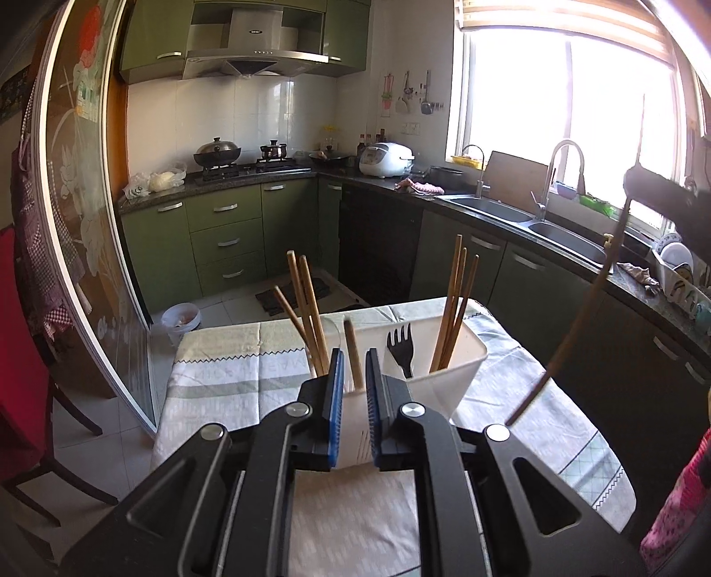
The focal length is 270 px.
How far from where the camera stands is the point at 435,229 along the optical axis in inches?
43.40

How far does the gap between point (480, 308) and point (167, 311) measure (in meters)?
1.515

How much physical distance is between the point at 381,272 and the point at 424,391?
4.294ft

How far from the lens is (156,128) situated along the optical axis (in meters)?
1.292

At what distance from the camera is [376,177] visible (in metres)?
1.532

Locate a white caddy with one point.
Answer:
(462, 355)

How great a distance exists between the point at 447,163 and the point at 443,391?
5.526ft

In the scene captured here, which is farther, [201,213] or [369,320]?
[201,213]

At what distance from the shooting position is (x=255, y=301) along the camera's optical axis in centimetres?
178.4

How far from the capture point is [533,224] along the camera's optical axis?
0.967 metres

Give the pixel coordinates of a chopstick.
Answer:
(350,340)

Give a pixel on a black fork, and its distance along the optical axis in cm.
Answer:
[402, 351], 25.2 cm

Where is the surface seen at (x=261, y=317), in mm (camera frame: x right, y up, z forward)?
(-579, -168, 1652)

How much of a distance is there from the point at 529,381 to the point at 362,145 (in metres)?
1.937

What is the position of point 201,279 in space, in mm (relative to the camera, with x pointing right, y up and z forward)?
(-970, 71, 1567)

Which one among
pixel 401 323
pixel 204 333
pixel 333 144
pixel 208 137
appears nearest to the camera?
pixel 401 323

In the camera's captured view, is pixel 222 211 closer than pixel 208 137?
Yes

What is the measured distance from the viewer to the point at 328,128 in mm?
2082

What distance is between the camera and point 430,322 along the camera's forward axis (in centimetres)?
25.0

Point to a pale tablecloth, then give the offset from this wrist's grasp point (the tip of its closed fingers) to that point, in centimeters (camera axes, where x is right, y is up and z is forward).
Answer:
(230, 369), offset (-18.6, -8.4, 24.6)

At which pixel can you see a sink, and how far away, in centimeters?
(551, 231), 98.2 centimeters

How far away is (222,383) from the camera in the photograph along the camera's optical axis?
0.351m
